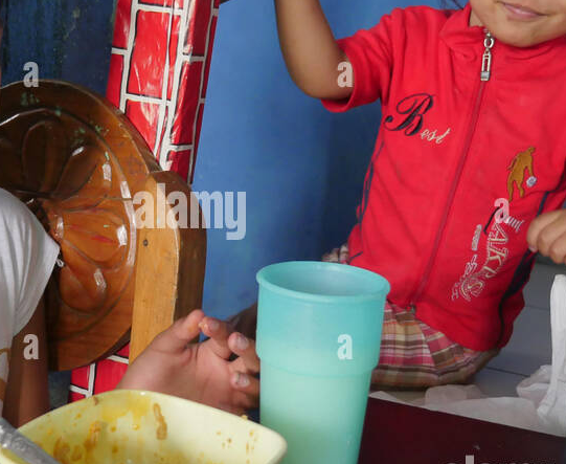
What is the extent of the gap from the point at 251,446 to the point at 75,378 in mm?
525

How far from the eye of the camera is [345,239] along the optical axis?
266cm

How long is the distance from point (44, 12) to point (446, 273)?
0.91 meters

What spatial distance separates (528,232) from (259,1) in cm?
138

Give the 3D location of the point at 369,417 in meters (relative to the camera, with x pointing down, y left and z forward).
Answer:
(0.20, -0.09, 1.03)

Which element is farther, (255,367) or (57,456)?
(255,367)

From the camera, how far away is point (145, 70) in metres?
1.22

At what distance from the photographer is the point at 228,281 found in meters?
2.81

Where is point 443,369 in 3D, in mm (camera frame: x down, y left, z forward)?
(255, -294, 1802)

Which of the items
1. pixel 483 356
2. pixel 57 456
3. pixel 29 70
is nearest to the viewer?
pixel 57 456

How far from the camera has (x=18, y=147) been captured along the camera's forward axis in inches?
46.4

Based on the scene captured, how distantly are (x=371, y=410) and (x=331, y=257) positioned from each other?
1011 mm

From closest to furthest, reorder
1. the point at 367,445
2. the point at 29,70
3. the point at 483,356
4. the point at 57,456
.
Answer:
the point at 57,456, the point at 367,445, the point at 29,70, the point at 483,356

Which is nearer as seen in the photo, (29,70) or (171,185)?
(171,185)

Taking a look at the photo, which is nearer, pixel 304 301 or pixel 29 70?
pixel 304 301

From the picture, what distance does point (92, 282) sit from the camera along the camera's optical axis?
1.12 meters

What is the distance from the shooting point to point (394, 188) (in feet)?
6.36

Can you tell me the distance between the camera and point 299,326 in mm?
799

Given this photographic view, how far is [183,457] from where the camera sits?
2.58 ft

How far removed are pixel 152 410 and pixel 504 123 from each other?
4.16 feet

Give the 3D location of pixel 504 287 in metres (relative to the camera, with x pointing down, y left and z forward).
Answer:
(0.11, -0.43, 1.93)

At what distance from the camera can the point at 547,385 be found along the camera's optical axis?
150cm

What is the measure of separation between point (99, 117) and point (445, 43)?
1043 millimetres
